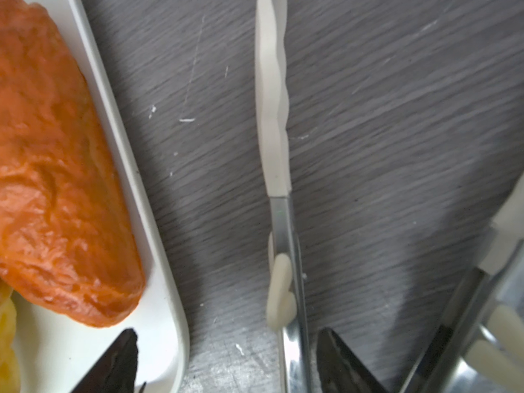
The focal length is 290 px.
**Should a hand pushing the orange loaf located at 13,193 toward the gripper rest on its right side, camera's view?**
no

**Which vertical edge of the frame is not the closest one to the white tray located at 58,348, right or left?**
right

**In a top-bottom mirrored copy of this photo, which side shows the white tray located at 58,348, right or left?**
left

